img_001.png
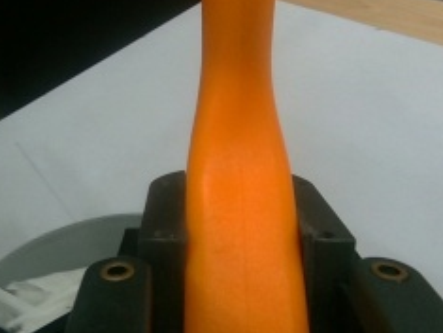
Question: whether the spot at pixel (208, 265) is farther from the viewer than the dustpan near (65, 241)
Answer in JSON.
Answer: {"value": false}

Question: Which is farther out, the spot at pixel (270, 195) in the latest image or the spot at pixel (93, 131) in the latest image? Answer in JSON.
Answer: {"value": "spot at pixel (93, 131) in the latest image"}

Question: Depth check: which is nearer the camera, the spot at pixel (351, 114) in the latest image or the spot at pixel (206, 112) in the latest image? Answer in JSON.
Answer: {"value": "spot at pixel (206, 112) in the latest image"}

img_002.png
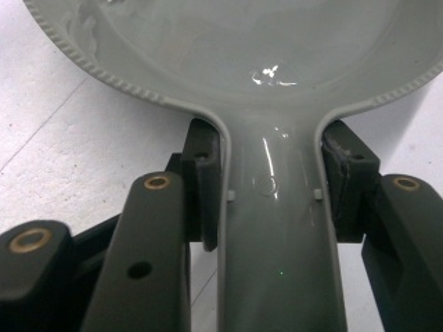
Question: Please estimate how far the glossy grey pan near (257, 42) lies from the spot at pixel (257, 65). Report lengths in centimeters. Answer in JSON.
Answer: {"value_cm": 1.1}

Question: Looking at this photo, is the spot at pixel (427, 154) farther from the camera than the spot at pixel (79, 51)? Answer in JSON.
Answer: {"value": true}

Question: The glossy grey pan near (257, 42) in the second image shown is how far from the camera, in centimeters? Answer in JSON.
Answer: {"value_cm": 12.4}

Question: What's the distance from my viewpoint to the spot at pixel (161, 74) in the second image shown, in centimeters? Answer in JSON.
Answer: {"value_cm": 12.0}

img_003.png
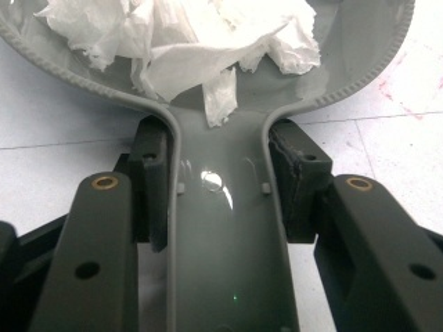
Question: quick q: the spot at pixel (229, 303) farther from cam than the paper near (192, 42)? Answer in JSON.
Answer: {"value": false}

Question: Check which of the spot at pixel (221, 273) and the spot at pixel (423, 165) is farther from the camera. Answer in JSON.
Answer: {"value": "spot at pixel (423, 165)"}

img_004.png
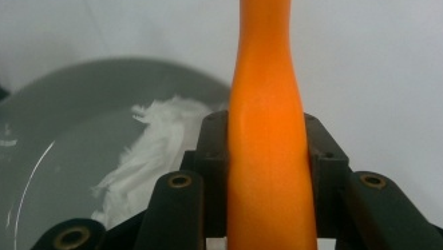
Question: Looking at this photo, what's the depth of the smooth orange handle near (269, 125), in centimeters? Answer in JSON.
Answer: {"value_cm": 8.5}

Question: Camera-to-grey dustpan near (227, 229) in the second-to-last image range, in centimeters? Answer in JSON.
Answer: {"value_cm": 8.9}

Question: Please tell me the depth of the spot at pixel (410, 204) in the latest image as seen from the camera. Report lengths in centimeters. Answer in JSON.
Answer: {"value_cm": 6.1}

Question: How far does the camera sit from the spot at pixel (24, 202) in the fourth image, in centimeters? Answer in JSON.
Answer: {"value_cm": 19.2}

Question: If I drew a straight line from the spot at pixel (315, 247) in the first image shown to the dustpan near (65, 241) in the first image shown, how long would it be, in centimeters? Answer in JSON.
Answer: {"value_cm": 17.6}

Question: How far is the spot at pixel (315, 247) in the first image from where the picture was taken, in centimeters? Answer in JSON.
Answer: {"value_cm": 7.6}

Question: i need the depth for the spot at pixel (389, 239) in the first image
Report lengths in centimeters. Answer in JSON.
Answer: {"value_cm": 22.6}

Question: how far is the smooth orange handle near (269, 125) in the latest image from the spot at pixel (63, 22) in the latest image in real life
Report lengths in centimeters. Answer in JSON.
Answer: {"value_cm": 26.8}

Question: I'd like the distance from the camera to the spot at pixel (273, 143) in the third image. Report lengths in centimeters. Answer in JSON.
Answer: {"value_cm": 9.7}

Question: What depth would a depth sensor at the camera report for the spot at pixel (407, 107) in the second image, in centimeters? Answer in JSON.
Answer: {"value_cm": 12.7}

